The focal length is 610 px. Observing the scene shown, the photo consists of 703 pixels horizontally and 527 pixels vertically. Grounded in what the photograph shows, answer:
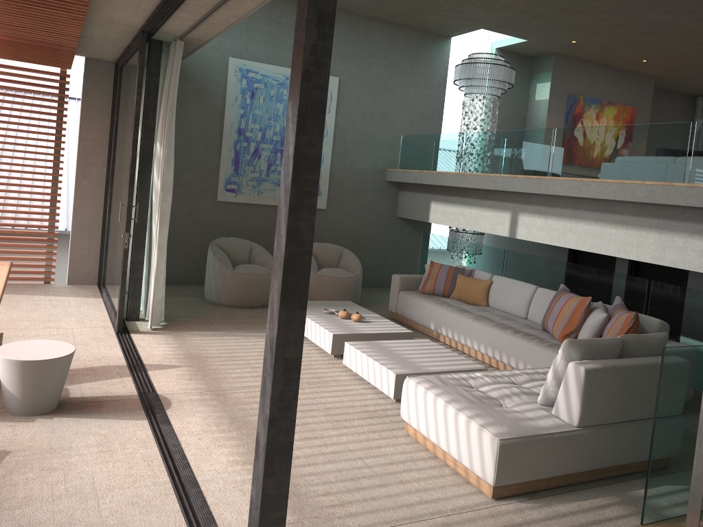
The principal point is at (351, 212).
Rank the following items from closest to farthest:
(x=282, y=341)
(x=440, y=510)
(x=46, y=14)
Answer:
(x=282, y=341), (x=440, y=510), (x=46, y=14)

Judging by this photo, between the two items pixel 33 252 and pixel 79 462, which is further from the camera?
pixel 33 252

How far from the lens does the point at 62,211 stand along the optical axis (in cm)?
1098

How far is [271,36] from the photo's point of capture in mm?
8878

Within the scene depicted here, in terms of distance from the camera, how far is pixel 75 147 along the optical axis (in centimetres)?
1330

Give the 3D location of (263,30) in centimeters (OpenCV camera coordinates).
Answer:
(-128, -265, 882)

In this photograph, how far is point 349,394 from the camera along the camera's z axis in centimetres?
483

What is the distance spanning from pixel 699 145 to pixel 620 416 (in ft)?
9.44

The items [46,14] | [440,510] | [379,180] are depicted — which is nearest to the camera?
[440,510]

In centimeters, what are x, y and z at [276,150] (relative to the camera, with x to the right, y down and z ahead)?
(-112, -92, 903)

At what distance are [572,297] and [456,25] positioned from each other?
210 inches

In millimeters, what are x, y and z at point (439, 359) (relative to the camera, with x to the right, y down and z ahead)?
(750, 1263, 5198)

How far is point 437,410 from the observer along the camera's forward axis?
379 cm

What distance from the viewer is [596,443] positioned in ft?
11.9

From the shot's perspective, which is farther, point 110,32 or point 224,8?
point 110,32

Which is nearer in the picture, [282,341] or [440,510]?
[282,341]

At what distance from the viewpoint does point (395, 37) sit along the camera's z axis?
9801 mm

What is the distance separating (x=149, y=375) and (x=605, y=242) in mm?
4620

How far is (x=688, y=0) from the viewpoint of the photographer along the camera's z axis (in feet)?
24.2

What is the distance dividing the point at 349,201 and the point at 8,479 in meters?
6.95

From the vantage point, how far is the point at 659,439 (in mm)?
3273

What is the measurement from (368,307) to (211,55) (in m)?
4.14

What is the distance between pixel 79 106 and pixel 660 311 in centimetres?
1406
